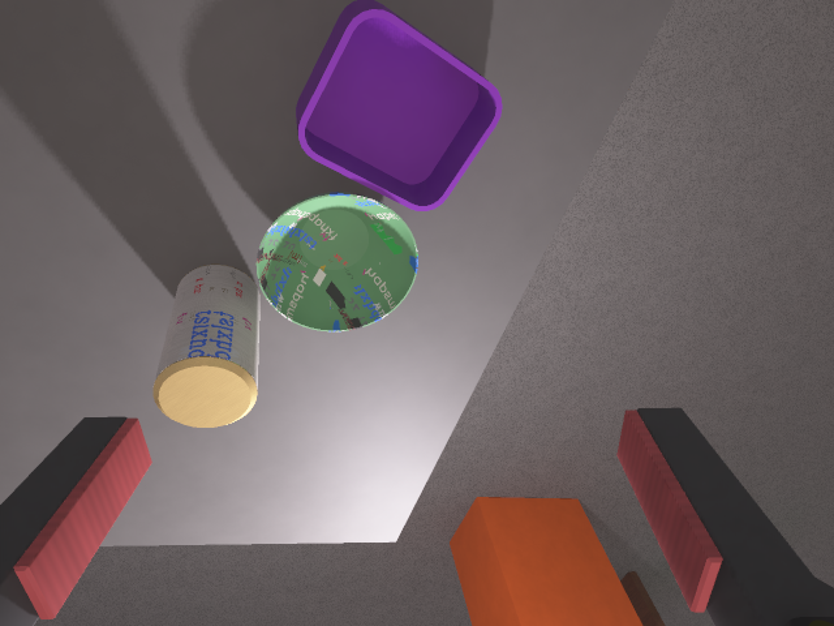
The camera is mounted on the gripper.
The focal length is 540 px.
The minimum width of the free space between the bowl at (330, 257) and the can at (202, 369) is 15 millimeters.
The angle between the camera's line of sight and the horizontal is 51°.
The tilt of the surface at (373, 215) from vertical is 43°.
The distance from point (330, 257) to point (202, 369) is 150 millimeters.
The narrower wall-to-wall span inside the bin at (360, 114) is 92 millimeters.
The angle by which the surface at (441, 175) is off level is 90°.
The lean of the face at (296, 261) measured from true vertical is 46°.
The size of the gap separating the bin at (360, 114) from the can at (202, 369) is 124 millimeters.
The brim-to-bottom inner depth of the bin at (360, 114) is 39 millimeters.
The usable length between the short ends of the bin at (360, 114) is 109 millimeters.
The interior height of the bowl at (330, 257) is 44 millimeters.
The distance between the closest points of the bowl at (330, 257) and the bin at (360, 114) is 5 millimeters.
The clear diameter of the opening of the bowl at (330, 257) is 119 millimeters.
